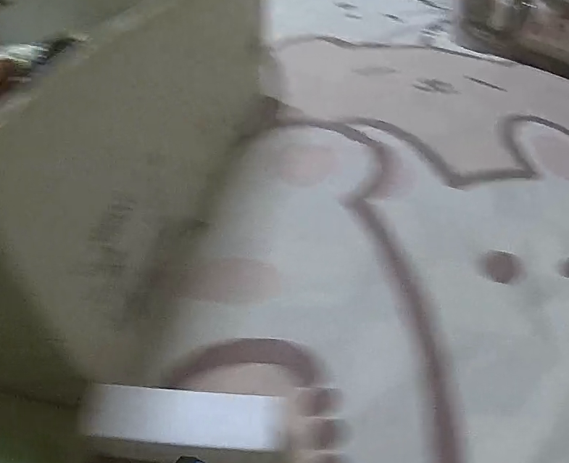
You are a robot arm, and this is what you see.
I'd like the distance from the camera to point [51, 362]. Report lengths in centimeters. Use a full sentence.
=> Along the camera's viewing axis, point [51, 362] is 13.4 centimeters out.
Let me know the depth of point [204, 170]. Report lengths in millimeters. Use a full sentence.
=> Relative to the camera, point [204, 170] sits at a depth of 236 millimeters.
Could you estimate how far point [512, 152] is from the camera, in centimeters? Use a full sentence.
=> The z-distance from the camera to point [512, 152] is 27.5 centimeters.
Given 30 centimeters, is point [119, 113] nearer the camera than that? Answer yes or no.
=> yes
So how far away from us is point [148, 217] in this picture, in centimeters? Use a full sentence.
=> Point [148, 217] sits 18.0 centimeters from the camera.
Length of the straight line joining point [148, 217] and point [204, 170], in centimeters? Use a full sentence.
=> From point [148, 217] to point [204, 170] it is 6.4 centimeters.
